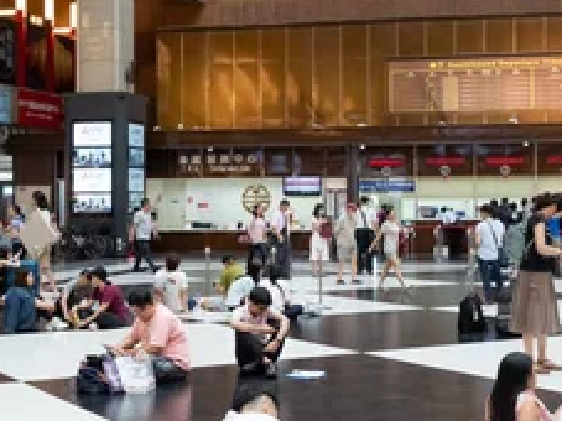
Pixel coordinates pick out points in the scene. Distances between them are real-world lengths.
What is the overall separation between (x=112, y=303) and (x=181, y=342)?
4.29 metres

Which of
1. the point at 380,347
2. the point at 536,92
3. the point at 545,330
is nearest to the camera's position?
the point at 545,330

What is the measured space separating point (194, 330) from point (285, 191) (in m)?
18.7

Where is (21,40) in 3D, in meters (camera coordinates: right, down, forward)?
(-7.29, -4.77, 30.22)

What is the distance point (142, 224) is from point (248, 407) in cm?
2045

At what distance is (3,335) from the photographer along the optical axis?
13.6 metres

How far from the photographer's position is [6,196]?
113 ft

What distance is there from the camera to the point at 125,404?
29.8ft

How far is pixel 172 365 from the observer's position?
1004cm

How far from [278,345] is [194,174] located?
2312cm

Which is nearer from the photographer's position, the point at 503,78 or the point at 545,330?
the point at 545,330

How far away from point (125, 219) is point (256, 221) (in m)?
11.0

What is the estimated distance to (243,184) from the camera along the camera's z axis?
32.9m

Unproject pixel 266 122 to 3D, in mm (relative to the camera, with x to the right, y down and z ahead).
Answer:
(-442, -2679, 32592)

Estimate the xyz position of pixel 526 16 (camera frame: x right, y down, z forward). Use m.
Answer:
(7.15, -5.66, 30.90)

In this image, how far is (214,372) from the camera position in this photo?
35.0ft

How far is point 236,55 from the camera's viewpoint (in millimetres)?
33032

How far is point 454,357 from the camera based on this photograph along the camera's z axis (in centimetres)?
1143

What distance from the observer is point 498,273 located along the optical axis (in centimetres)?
1605

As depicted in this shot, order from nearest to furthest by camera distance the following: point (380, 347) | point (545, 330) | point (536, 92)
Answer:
1. point (545, 330)
2. point (380, 347)
3. point (536, 92)

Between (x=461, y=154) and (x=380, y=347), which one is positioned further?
(x=461, y=154)

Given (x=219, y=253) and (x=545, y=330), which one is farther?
(x=219, y=253)

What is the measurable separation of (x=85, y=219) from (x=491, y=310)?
1544 cm
